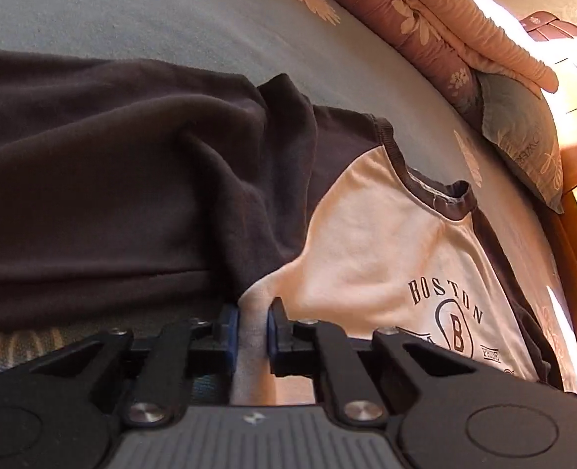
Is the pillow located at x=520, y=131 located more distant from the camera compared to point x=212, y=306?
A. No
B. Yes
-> B
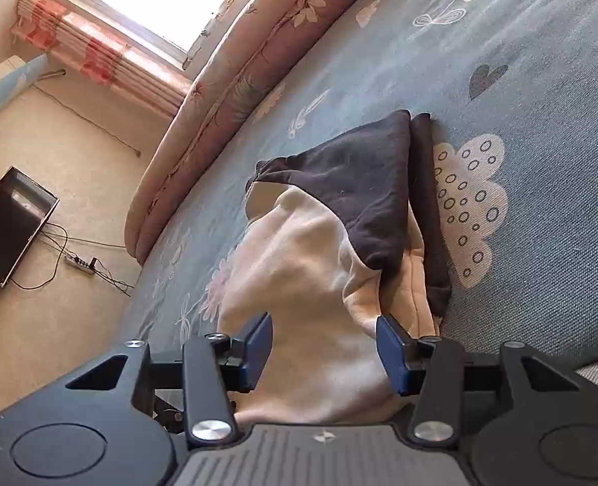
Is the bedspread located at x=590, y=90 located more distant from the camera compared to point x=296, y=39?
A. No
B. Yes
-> A
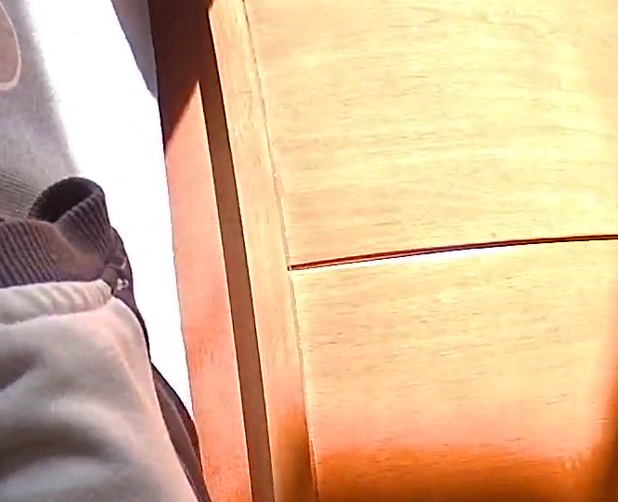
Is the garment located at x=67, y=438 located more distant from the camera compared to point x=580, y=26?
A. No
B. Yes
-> A
